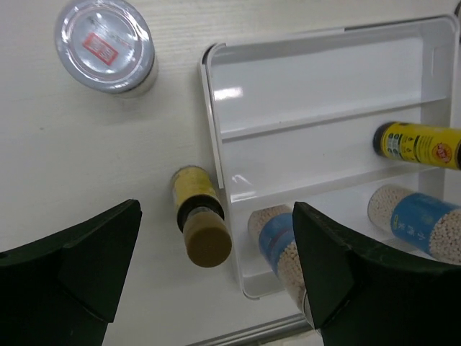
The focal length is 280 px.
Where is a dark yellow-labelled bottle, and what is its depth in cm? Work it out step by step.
Position in the image: (416, 143)
Edges: (416, 162), (420, 125)
Size in the image = sqrt((420 - 416)**2 + (162 - 125)**2) = 37 px
Actual size ~ 3.9 cm
Distance from the camera = focal length * actual size / size in the image = 280 * 3.9 / 37 = 29.5 cm
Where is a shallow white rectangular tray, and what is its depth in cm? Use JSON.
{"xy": [298, 102], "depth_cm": 31.1}
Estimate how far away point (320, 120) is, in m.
0.317
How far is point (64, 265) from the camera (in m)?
0.082
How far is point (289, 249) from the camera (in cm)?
23.9
